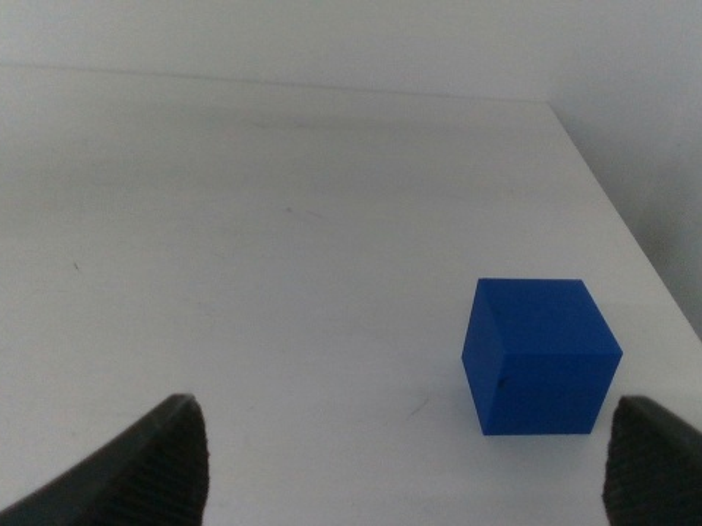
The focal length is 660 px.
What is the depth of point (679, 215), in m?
0.627
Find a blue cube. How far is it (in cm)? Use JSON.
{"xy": [540, 355], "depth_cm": 27.2}
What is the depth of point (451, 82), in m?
0.625
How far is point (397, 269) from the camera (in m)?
0.401
